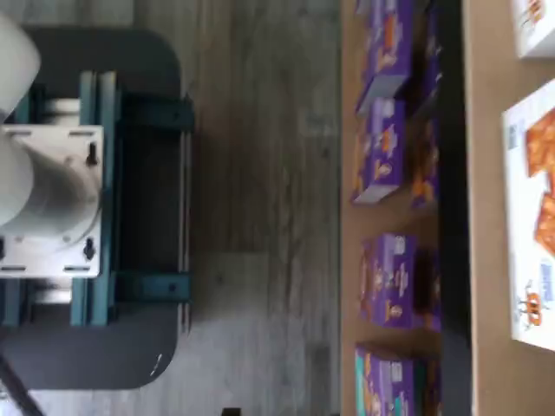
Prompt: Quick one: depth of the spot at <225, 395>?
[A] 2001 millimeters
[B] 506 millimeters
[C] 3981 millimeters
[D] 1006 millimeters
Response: [D] 1006 millimeters

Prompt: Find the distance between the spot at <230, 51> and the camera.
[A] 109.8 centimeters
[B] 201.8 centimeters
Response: [A] 109.8 centimeters

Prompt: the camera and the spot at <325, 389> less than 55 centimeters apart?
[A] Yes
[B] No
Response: [B] No

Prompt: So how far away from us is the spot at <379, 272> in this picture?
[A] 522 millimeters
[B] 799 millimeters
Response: [B] 799 millimeters

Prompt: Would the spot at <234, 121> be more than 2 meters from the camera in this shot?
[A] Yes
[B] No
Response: [B] No

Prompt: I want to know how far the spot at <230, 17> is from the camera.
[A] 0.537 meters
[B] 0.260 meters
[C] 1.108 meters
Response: [C] 1.108 meters

